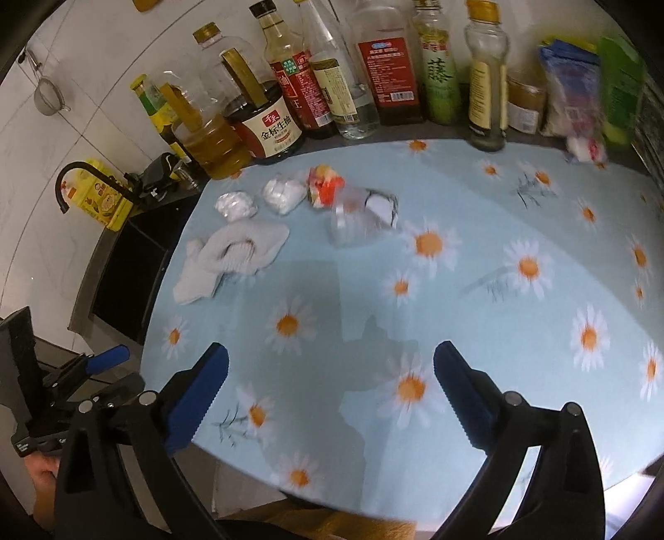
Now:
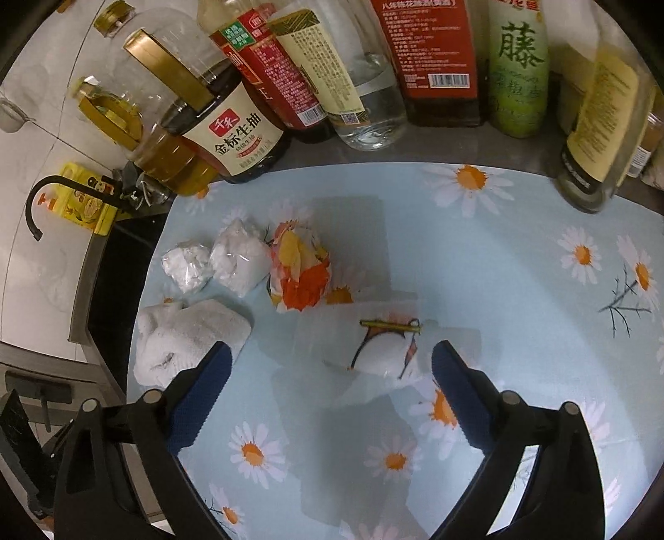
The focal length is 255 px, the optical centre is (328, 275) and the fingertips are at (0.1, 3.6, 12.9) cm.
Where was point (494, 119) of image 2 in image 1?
[430, 117]
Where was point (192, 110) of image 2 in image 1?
[252, 107]
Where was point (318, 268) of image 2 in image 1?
[339, 178]
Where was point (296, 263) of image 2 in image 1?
[328, 173]
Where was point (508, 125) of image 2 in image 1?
[438, 118]
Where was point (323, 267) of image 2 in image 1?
[341, 179]
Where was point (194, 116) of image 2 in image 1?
[251, 111]
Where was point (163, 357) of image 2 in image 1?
[223, 249]
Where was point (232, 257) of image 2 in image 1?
[281, 185]
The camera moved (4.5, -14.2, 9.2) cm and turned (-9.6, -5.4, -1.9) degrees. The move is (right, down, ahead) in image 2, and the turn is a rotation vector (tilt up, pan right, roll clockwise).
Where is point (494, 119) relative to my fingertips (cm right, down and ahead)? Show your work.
Match in image 1: (430, 117)
Lens distortion: too large to triangulate
Depth by eye ≈ 14.9 cm
Right of the camera ≈ 13.8 cm
Down from the camera ≈ -13.0 cm
Offset = (right, down, depth) - fingertips = (13.8, -13.0, 14.9) - (0.1, 3.6, 12.9) = (13.7, -16.6, 2.0) cm
Between the fingers? no
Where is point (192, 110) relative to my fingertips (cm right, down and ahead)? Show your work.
Match in image 1: (252, 107)
Lens distortion: too large to triangulate
Depth by eye ≈ 16.2 cm
Right of the camera ≈ -11.8 cm
Down from the camera ≈ -14.3 cm
Offset = (right, down, depth) - fingertips = (-11.8, -14.3, 16.2) - (0.1, 3.6, 12.9) = (-11.9, -17.9, 3.3) cm
Between the fingers? no
